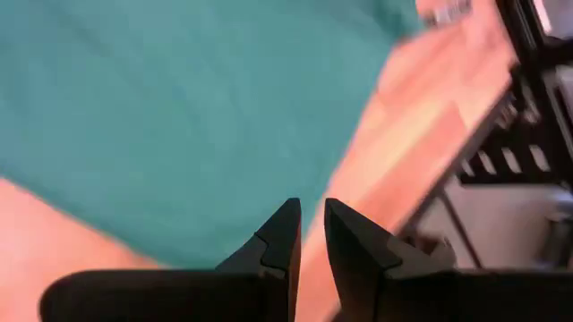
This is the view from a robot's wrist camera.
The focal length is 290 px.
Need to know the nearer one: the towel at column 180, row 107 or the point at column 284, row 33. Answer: the towel at column 180, row 107
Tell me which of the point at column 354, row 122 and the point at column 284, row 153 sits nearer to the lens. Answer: the point at column 284, row 153
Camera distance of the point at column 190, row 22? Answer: 21.7 cm
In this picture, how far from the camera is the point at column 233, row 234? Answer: 22.3 cm
